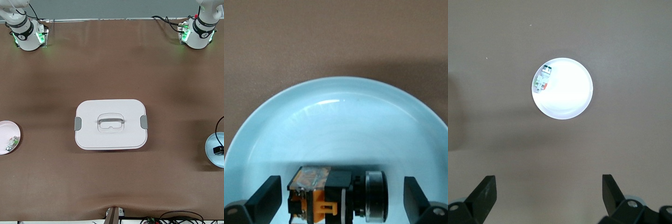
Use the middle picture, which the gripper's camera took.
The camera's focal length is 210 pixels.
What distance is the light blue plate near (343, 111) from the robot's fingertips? 0.061 m.
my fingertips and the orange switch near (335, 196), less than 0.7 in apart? No.
